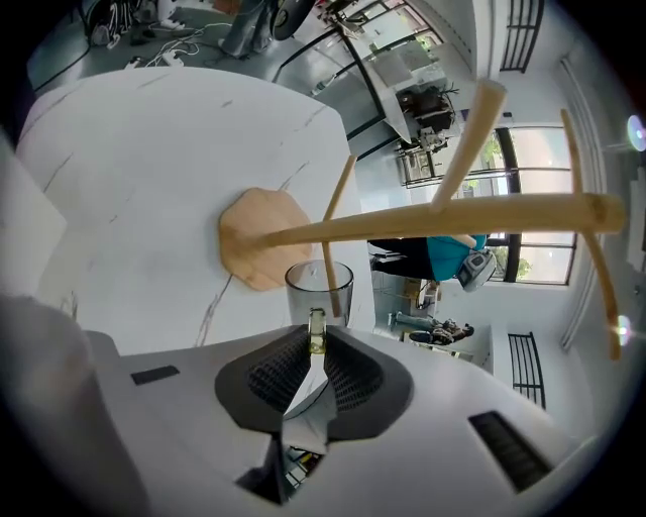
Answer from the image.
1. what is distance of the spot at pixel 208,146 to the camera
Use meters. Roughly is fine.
It's about 0.16 meters away.
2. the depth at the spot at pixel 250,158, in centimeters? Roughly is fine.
I'd estimate 21 centimeters.
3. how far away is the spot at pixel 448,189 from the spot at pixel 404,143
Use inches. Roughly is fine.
About 173 inches.
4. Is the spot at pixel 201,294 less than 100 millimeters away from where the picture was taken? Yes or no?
No
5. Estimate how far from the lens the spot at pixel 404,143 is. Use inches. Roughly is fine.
It's roughly 117 inches from the lens.
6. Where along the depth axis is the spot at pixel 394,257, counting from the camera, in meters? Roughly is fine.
Looks like 1.75 meters.
